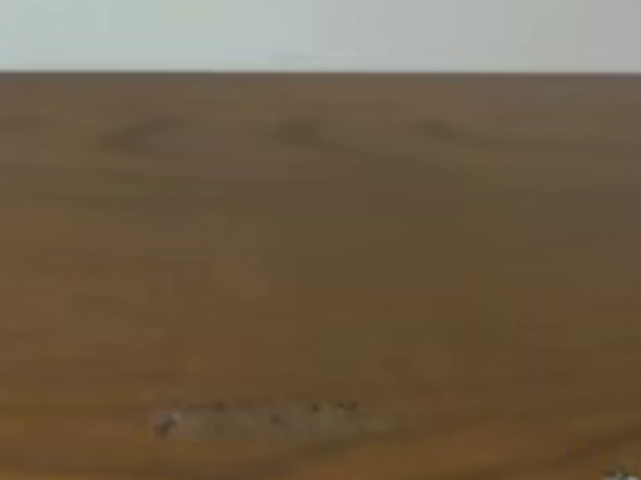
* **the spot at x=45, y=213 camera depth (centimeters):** 47
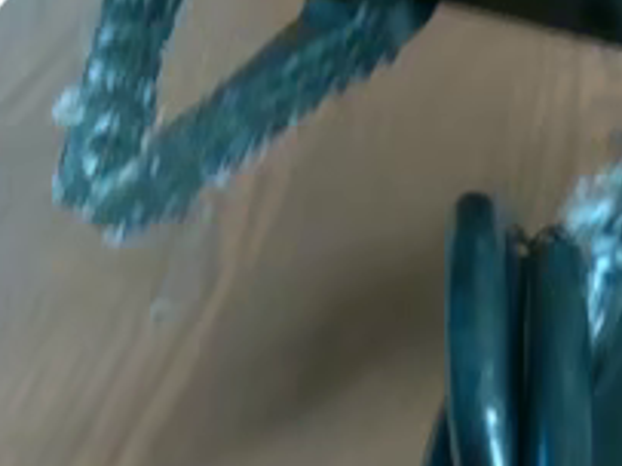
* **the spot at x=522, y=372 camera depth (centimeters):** 9
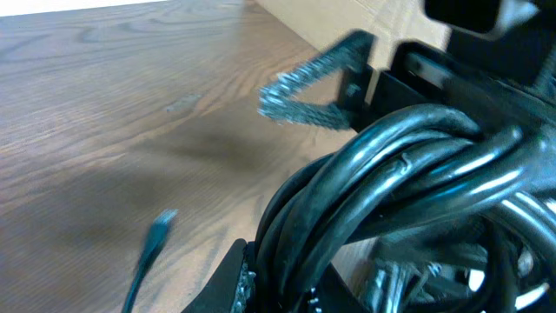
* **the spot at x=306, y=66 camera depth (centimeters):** 16
